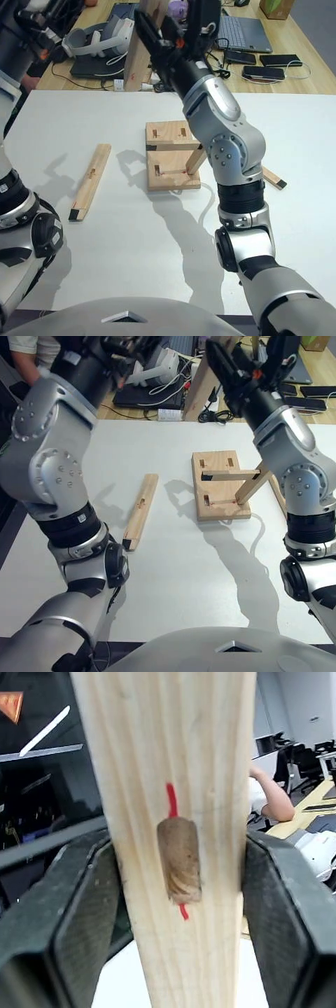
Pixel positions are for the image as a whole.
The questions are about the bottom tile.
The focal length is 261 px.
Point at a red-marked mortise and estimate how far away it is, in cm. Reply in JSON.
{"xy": [178, 862], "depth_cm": 8.2}
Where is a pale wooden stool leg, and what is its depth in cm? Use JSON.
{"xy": [164, 724], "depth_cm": 6.5}
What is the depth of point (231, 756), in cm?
6.9
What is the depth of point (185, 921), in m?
0.093
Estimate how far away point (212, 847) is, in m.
0.079
